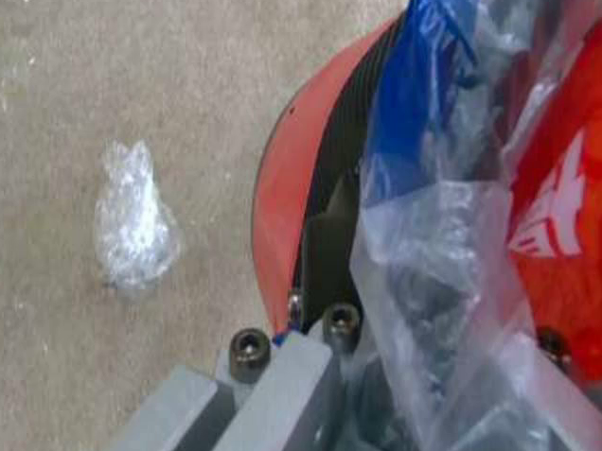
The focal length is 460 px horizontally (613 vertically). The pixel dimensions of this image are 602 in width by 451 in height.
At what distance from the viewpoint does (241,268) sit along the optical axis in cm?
52.6

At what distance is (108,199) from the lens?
17.32 inches

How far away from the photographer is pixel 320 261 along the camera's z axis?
0.112 m

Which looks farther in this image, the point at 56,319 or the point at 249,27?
the point at 249,27

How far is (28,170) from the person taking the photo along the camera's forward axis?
1.526ft

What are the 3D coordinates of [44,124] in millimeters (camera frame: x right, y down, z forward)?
(-263, -78, 481)

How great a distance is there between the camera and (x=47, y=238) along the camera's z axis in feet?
1.495

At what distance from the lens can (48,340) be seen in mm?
435

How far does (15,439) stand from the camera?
40.9 cm

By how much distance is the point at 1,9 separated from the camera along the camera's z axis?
1.620 ft

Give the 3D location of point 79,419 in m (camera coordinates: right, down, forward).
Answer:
(-0.199, 0.132, 0.429)

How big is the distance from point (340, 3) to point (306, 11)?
0.066 m

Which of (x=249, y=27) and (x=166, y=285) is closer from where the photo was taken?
(x=166, y=285)

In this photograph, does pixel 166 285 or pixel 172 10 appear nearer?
pixel 166 285

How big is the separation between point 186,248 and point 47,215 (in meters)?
0.135

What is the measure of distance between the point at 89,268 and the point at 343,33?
0.430 meters

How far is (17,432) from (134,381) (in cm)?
9.8
